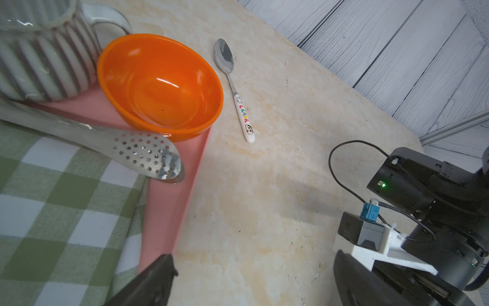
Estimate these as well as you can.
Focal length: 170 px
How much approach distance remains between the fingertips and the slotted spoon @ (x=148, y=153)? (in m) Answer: 0.068 m.
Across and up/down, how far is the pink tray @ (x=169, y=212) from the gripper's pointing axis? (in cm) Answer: 8.7 cm left / 3.9 cm down.
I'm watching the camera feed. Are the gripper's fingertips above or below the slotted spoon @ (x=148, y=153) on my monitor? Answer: Below.
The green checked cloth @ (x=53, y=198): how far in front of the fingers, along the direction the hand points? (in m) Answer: 0.042 m.
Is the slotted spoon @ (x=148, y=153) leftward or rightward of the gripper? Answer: Left.
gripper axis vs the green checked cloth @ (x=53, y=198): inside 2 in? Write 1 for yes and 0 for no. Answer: 0
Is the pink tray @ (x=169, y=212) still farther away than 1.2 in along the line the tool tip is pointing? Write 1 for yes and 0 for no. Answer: 1
